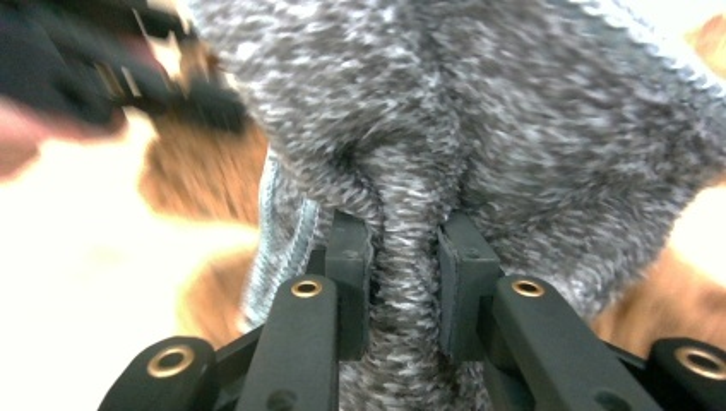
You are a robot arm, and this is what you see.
How far is the grey knit located at <478, 110> from the surface at <350, 131>?
29 millimetres.
Determine whether the surface at <127, 184> or the grey knit located at <478, 110> is closer to the camera.
The grey knit located at <478, 110>.
Is the surface at <351, 23> at less than 200 millimetres from the camera? (Y/N)
Y.
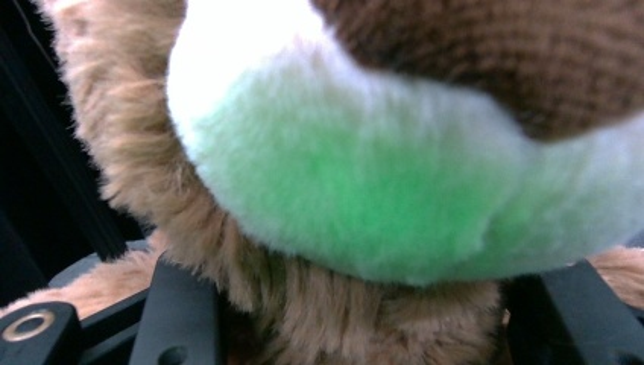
How far is the surface at <11, 131> from the surface at <70, 265>?
567 millimetres.
Determine whether the surface at <11, 131> or the surface at <70, 265> is closer to the camera.
The surface at <11, 131>.
Is the surface at <18, 268> at less than 2000 millimetres from the camera? (Y/N)
Y.
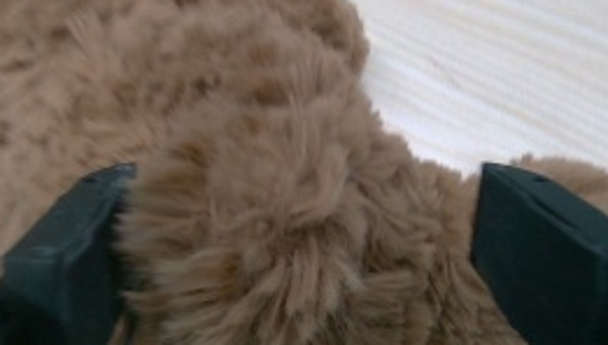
How far is the surface at <257, 322> from the furry limb located at <262, 243>?
12 millimetres.
Determine whether the furry limb located at <262, 243> or the surface at <397, 73> is closer to the camera.
The furry limb located at <262, 243>.
Is the surface at <506, 217> at less than 60 millimetres from the camera? (Y/N)
N.
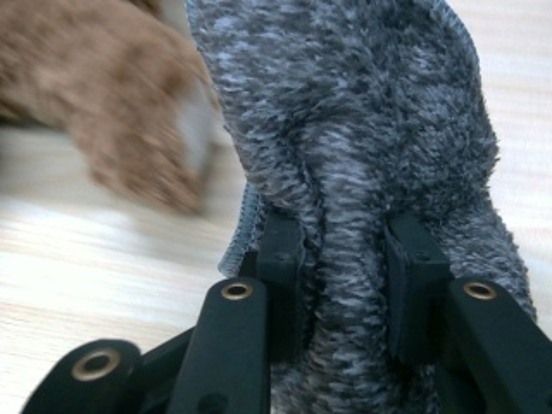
How far is the grey cloth located at <370, 156> from the surface at <140, 187>?
124 millimetres.
Determine whether the surface at <95, 197> or the grey cloth located at <370, 156> is closer to the camera.
The grey cloth located at <370, 156>.
Is the surface at <407, 364> at less than 200 millimetres from the camera? (Y/N)
Y.
